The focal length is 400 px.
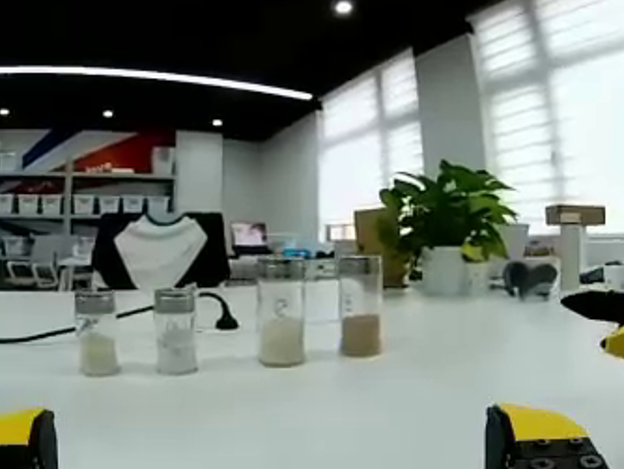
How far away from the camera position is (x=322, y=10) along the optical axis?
307.3cm

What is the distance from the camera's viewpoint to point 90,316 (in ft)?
1.097

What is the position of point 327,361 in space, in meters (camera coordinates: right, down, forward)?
(0.020, 0.147, 0.442)

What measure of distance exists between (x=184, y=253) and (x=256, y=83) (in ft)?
10.347

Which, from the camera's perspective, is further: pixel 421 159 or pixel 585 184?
pixel 421 159

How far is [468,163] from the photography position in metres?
2.726

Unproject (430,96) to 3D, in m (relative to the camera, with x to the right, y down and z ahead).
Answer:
(0.996, -1.135, 3.014)

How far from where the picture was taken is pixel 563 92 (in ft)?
6.684

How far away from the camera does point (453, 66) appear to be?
9.141ft

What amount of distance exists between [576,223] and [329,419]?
3.449 feet

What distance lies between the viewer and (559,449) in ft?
0.224

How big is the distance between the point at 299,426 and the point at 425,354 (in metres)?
0.242

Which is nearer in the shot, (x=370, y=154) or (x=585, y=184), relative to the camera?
(x=585, y=184)

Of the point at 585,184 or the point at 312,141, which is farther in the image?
the point at 312,141

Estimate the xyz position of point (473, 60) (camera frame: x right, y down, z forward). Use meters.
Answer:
(1.248, -1.305, 2.599)

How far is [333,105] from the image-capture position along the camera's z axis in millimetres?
4320

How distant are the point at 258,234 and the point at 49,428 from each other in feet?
11.291

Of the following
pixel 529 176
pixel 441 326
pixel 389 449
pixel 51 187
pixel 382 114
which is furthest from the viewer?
pixel 51 187

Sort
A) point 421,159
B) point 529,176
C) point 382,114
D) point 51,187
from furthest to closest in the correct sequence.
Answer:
point 51,187
point 382,114
point 421,159
point 529,176

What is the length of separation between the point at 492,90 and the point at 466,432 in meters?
2.842

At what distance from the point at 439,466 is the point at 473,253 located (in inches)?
32.11

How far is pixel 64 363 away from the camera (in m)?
0.361

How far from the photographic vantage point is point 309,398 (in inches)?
12.76
